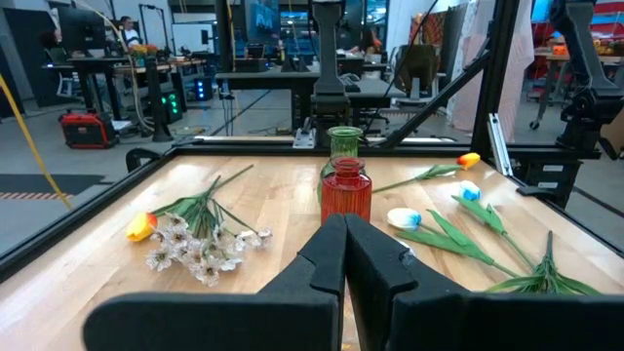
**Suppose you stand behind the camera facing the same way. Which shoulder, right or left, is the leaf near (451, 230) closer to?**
right

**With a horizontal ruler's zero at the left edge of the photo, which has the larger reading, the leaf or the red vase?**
the leaf

